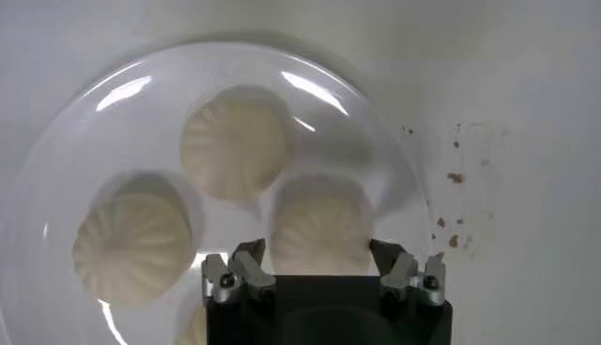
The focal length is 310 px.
Now find how far the back baozi located at (317, 234) is from the spot at pixel (78, 120).
Answer: 7.5 inches
Which is at a greater distance from the camera, the spot at pixel (78, 120) or the spot at pixel (377, 95)?
Answer: The spot at pixel (377, 95)
So which is further, the spot at pixel (570, 280) or the back baozi located at (317, 234)?
Answer: The spot at pixel (570, 280)
What is the depth value of the spot at pixel (196, 271)?
Answer: 9.6 inches
The spot at pixel (28, 92) is how far from the camera?
Answer: 9.5 inches
depth of the spot at pixel (192, 217)
Answer: 9.7 inches
